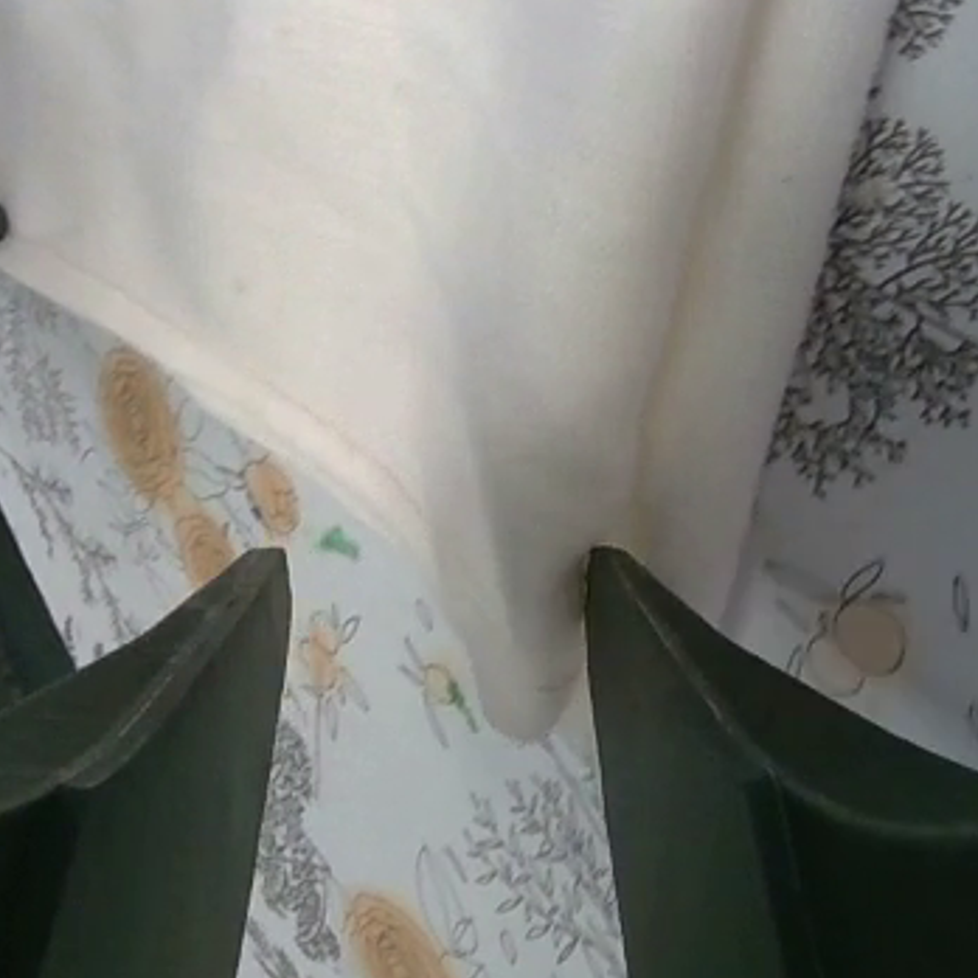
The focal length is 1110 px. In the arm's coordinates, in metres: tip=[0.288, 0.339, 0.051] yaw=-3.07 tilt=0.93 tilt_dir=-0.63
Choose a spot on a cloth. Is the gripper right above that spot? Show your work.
Cloth: pixel (417, 88)
Where the gripper would land: (550, 523)
Offset right in the picture ≈ -0.037 m
Offset up in the picture ≈ 0.062 m
Picture right, in the arm's axes = (cos(yaw), sin(yaw)) = (cos(-3.07), sin(-3.07)) = (-0.997, -0.072)
Picture up, in the arm's axes = (-sin(yaw), cos(yaw)) = (0.072, -0.997)
Move = offset right · picture right + offset up · picture up = -0.037 · (-0.997, -0.072) + 0.062 · (0.072, -0.997) = (0.041, -0.059) m
New position = tip + move = (0.288, 0.339) + (0.041, -0.059) = (0.329, 0.280) m
Length of the move = √(0.041² + (-0.059)²) = 0.072 m
Lined up (within 0.02 m)? 0.072 ≥ 0.02, so no
